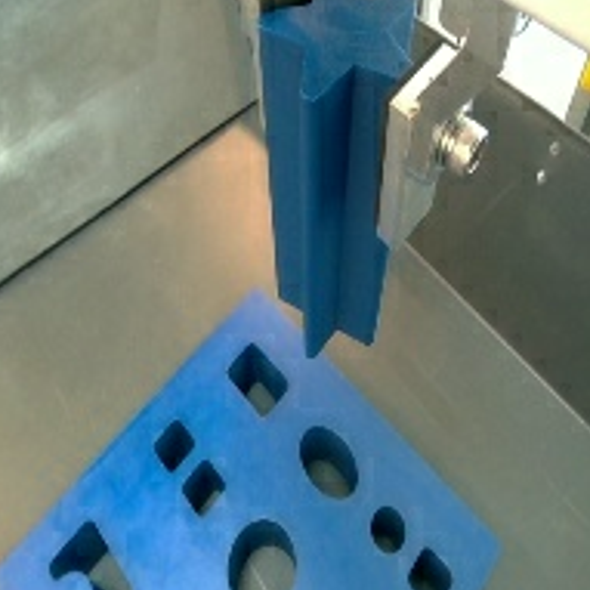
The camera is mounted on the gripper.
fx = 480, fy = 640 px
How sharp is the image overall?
Slightly soft and low resolution
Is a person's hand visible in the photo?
No, no hand is visible
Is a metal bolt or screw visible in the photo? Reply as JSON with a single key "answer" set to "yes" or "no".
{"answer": "yes"}
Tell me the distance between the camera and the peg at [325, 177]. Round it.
13 cm
